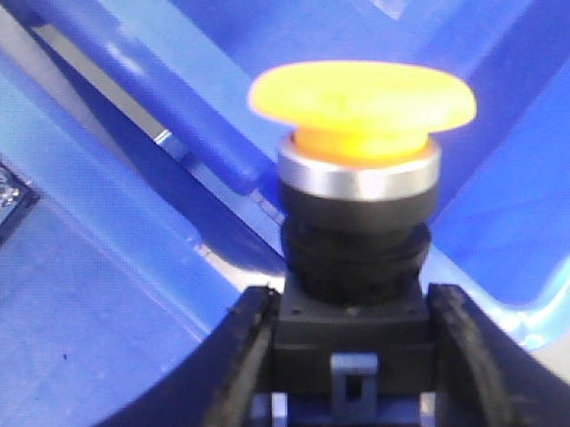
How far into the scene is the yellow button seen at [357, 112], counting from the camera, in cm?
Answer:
9.2 cm
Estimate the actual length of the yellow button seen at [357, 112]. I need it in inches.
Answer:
1.5 in
